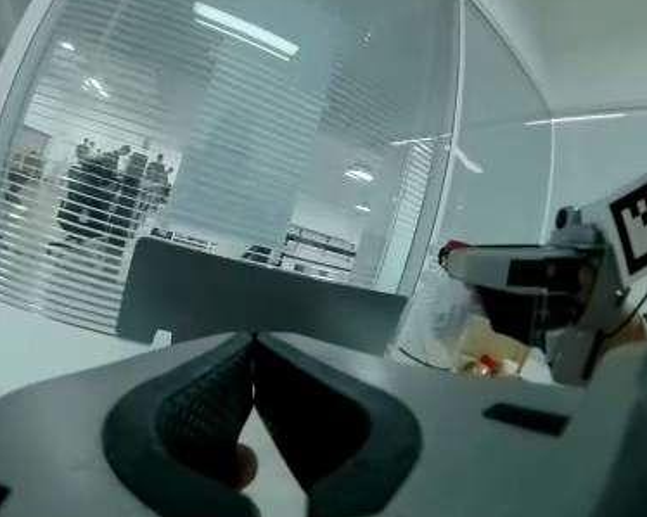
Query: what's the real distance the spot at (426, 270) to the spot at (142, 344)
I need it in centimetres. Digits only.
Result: 88.2
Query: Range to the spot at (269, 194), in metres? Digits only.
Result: 0.634
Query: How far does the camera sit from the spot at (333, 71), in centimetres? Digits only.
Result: 62.2
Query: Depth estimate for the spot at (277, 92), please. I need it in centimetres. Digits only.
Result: 56.5
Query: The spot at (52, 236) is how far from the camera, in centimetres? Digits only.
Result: 37.3
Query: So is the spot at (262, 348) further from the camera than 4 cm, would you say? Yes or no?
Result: Yes
